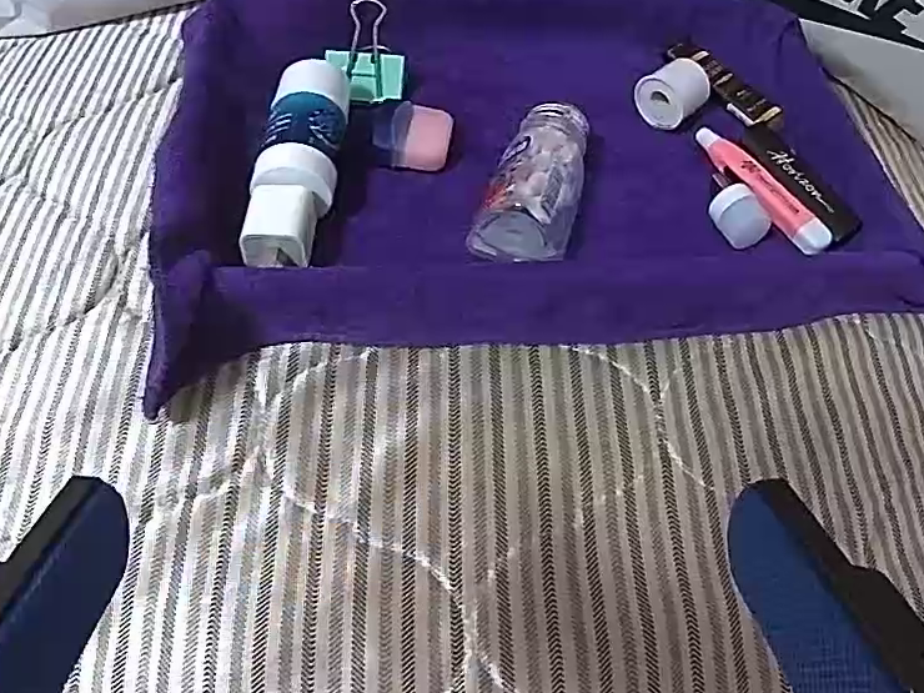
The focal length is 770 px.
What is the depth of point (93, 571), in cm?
9.5
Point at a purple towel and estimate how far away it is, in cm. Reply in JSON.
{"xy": [566, 285], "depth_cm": 28.3}
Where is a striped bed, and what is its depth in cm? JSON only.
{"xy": [441, 528], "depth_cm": 25.8}
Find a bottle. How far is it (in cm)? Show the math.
Position in the image: (532, 180)
Edges: (494, 171), (581, 200)
Apparent span = sqrt((581 - 494)^2 + (200 - 171)^2) = 92 px
Actual span: about 3.9 cm
Distance from the camera = focal length * actual span / apparent span = 770 * 3.9 / 92 = 32.6 cm
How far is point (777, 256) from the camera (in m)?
0.289
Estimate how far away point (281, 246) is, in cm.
30.2
